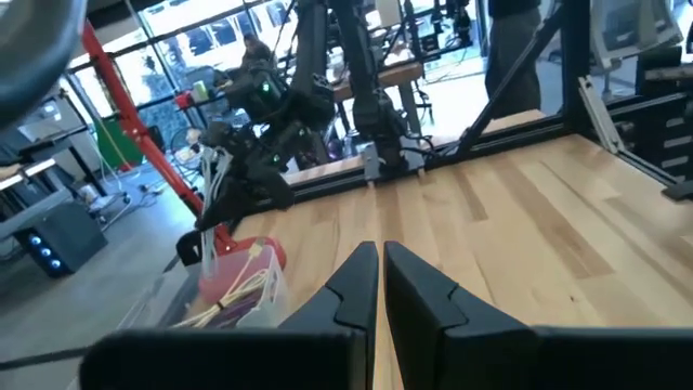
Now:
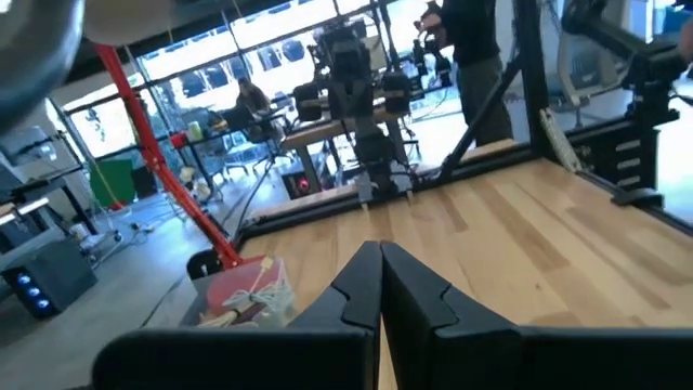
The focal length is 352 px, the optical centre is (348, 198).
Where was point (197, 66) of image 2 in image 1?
[203, 21]
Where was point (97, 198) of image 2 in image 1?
[106, 159]
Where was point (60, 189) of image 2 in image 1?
[66, 149]
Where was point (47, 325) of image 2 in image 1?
[61, 284]
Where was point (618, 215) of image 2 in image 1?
[671, 210]
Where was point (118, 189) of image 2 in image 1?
[126, 150]
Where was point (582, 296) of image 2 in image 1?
[626, 314]
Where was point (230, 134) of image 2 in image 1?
hidden
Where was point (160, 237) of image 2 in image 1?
[169, 199]
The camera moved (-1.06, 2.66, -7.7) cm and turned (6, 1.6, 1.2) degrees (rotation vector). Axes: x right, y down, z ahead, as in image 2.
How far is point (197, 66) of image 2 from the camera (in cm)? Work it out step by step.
Same point in image 1: (203, 21)
Lens distortion: small
With the camera's turn undone = (203, 21) rotated by (-6, -1.6, -1.2) degrees = (195, 66)
Shift in x = 195 - 197 = -2 px, too small to triangulate
Depth by eye ≈ 448.6 cm
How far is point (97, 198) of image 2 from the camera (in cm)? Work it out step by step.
Same point in image 1: (106, 159)
Lens distortion: small
With the camera's turn undone = (106, 159) rotated by (-6, -1.6, -1.2) degrees = (92, 201)
Shift in x = 92 - 97 = -5 px, too small to triangulate
Depth by eye ≈ 453.2 cm
